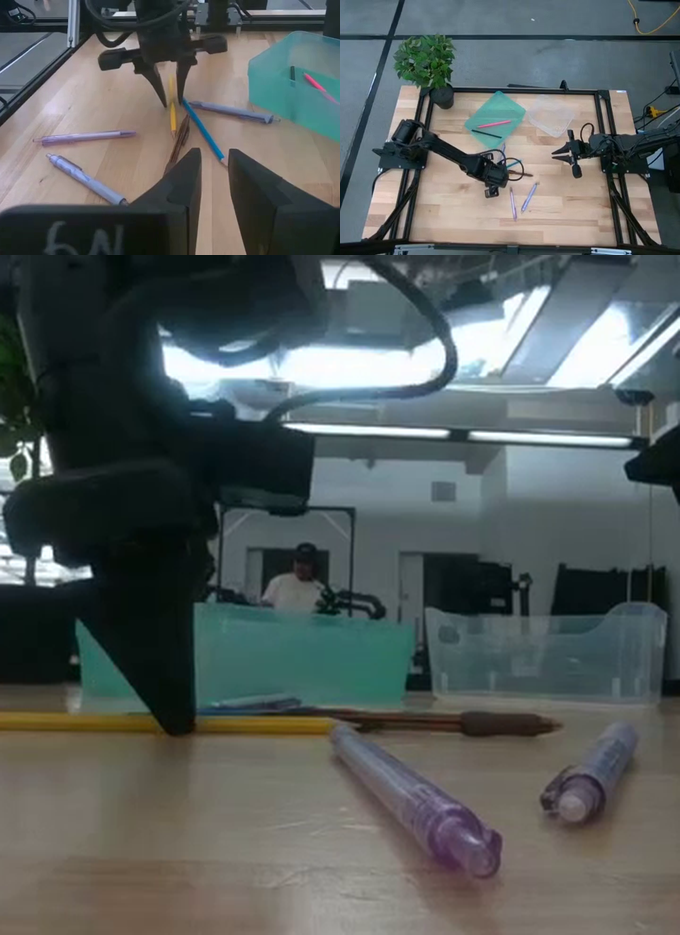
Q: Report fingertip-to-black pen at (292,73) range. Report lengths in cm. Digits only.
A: 40.8
